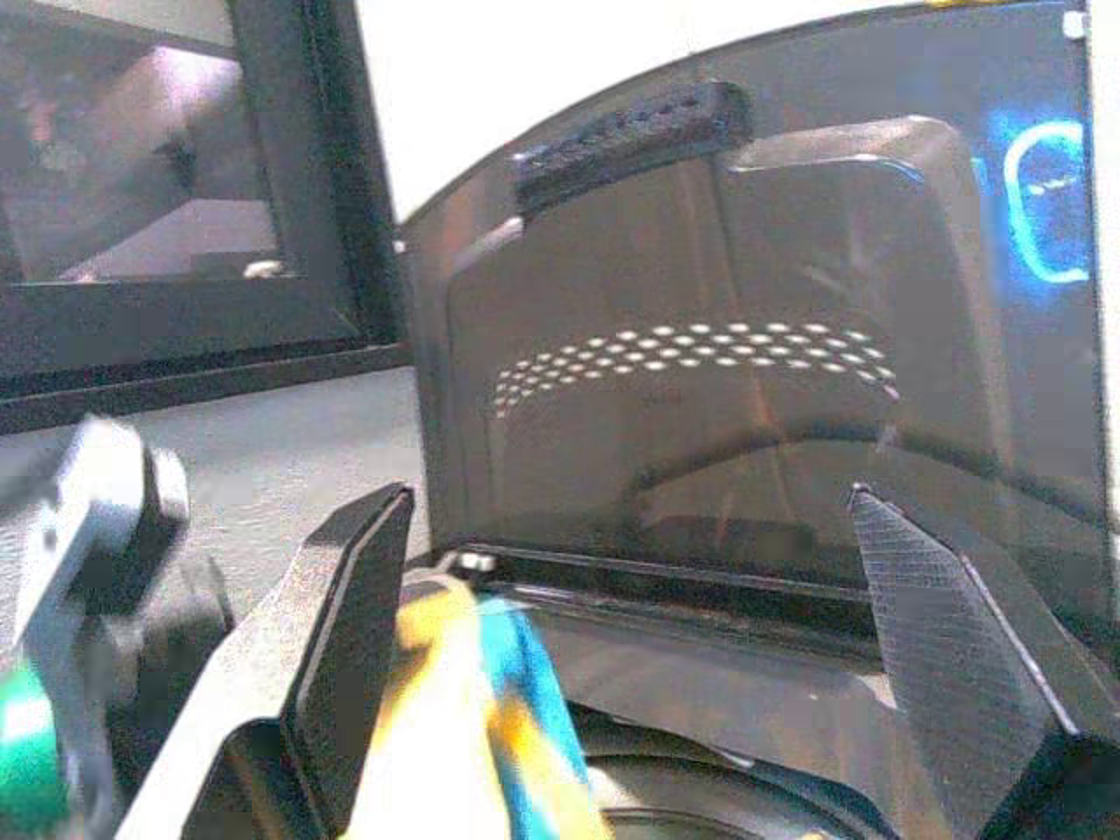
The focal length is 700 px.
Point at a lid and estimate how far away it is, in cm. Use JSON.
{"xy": [741, 328], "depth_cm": 37.1}
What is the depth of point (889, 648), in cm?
9.9
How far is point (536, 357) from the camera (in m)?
0.466
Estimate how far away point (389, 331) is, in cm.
69.4
